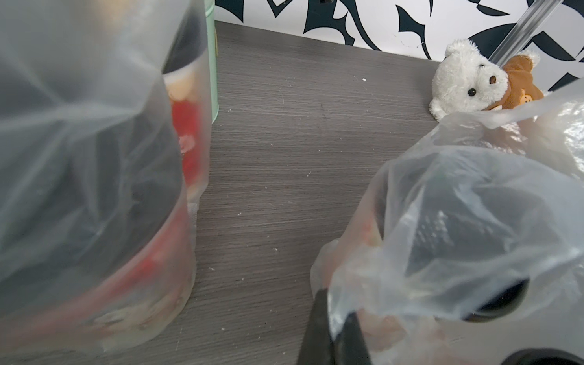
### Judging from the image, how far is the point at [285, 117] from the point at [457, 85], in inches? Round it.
12 inches

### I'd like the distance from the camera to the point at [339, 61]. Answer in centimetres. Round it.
51 centimetres

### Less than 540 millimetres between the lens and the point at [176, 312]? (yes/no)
yes

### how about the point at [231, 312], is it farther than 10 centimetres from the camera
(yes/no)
yes

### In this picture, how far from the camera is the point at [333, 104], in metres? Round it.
0.43 metres

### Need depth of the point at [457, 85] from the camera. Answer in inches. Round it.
16 inches

